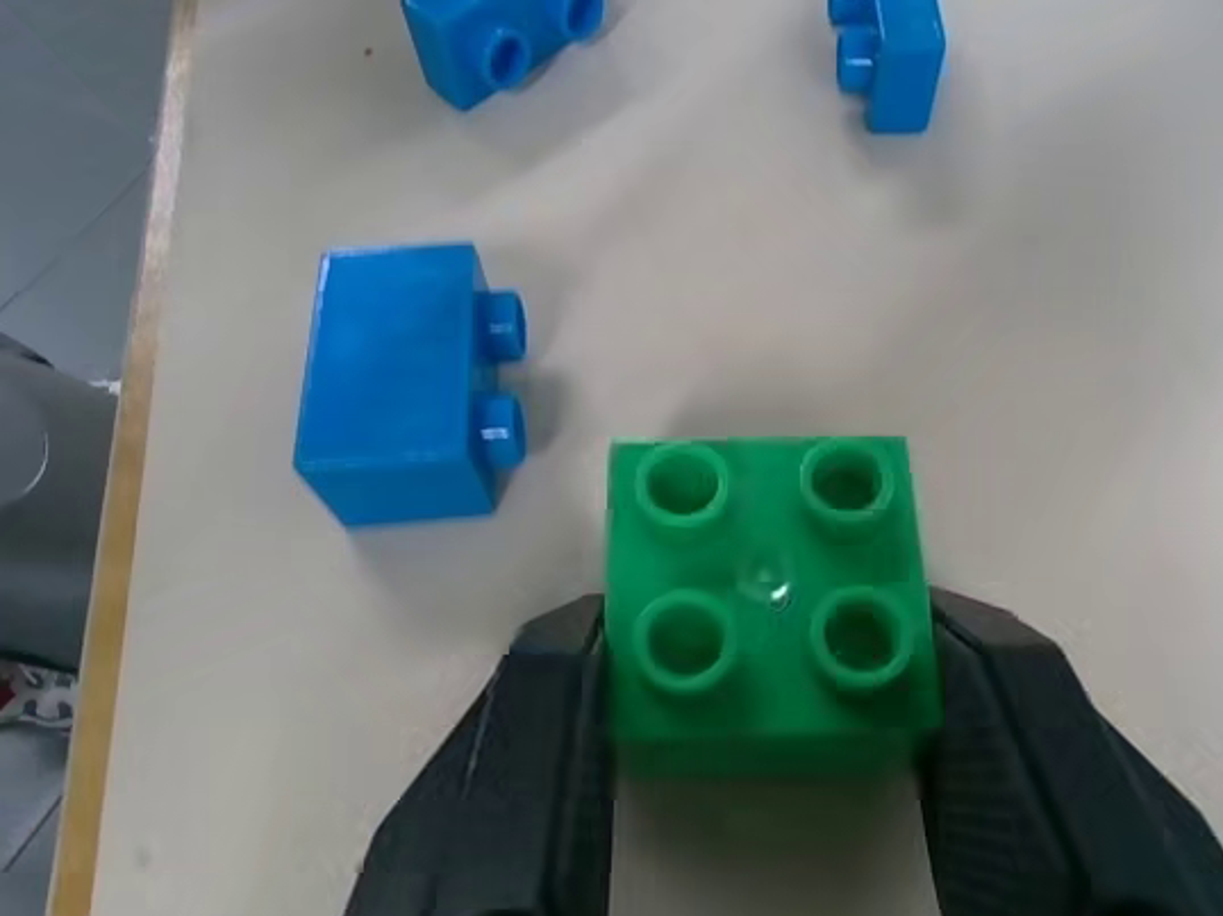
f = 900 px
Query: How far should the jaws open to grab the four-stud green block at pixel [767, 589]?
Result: 3.0 cm
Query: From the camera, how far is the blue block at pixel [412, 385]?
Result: 10.2 cm
